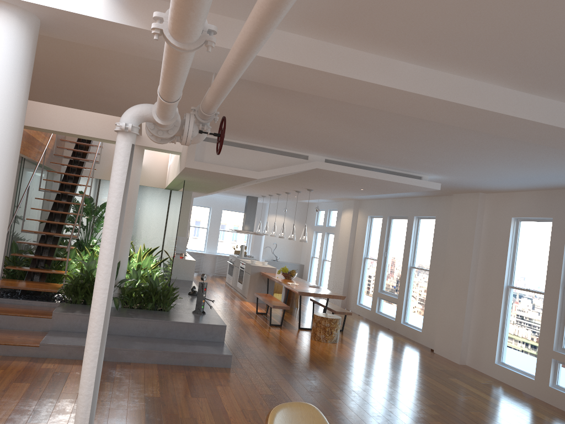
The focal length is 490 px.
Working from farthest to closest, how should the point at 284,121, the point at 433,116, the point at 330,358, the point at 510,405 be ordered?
the point at 330,358 → the point at 510,405 → the point at 284,121 → the point at 433,116

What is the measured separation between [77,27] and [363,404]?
14.2 feet

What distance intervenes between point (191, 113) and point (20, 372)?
3.18 metres

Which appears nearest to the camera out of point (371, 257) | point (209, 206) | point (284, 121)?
point (284, 121)

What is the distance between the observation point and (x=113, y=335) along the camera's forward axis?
594 centimetres

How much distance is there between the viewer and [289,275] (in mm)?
10194

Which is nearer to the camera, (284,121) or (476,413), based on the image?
(284,121)

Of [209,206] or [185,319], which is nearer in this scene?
[185,319]

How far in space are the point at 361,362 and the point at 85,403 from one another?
4844mm

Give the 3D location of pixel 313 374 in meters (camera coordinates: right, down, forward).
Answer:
(0.37, 1.98, 5.97)

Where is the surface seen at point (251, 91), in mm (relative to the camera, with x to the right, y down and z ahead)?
(-240, -926, 3774)

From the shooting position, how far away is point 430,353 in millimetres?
8143

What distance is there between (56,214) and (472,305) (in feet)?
22.4

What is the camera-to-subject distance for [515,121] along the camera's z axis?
332 cm

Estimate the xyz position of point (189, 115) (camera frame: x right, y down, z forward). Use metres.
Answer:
(-0.60, -0.63, 3.18)

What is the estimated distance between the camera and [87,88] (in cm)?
438

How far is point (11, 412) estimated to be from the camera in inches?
149

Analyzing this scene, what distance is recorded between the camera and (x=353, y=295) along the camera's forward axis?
1185 cm

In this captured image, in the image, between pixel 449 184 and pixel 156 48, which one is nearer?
pixel 156 48

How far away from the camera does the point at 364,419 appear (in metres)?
4.69

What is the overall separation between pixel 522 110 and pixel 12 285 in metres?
6.05

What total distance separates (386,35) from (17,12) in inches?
75.6

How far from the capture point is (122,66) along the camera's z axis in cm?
357
